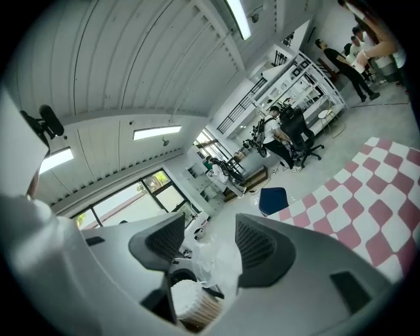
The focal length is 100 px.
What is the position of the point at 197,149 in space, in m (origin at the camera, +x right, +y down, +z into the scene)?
(-0.660, -0.811, 4.942)

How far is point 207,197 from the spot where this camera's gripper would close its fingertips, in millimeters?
3311

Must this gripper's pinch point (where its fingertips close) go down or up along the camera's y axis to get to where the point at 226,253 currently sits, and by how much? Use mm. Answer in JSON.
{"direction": "down", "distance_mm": 1494}

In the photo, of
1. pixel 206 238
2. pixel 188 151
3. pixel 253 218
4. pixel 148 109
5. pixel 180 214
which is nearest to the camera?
pixel 253 218

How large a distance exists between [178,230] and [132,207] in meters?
3.309

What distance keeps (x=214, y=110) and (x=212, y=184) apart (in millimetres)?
2622

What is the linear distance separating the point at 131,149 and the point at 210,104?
9.154 ft

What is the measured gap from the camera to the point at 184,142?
4024 millimetres

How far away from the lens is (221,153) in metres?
4.807

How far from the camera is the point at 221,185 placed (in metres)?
3.763

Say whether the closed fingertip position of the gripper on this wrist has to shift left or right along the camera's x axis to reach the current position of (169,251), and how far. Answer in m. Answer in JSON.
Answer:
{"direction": "left", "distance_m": 0.027}

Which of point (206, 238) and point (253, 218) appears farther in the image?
point (206, 238)

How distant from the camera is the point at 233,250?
136.5 centimetres

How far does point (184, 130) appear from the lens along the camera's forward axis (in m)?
3.237

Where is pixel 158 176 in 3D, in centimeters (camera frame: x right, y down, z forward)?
(-186.0, 38.9, 326.1)

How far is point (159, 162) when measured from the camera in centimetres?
334.6

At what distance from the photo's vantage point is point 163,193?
307.6cm

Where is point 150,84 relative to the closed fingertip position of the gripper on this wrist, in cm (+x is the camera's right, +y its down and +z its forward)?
(-96.2, -138.2, 108.1)

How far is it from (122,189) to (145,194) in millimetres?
734

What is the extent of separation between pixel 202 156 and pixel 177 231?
472.9 centimetres

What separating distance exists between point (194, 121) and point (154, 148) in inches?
60.93

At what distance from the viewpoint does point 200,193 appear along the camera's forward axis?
3180 mm

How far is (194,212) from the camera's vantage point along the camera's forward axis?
3.316m

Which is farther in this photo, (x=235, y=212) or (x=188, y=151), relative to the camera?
(x=188, y=151)

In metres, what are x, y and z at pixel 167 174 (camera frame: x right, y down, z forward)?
(-1.591, 0.312, 3.520)

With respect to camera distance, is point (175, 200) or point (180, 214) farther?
point (175, 200)

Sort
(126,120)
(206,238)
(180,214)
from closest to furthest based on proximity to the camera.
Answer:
(180,214)
(126,120)
(206,238)
